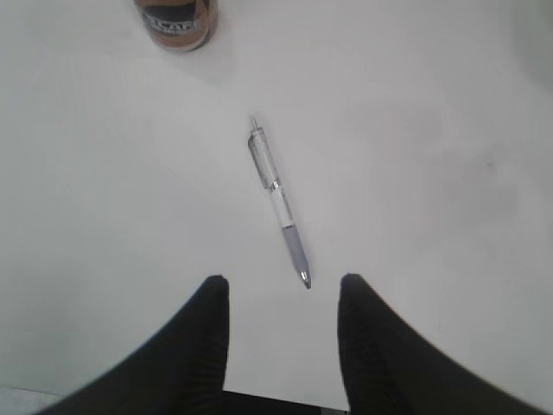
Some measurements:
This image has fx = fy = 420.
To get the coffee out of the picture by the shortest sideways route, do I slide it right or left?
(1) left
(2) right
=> (1)
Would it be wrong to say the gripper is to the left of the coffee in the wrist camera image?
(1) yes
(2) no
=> (1)
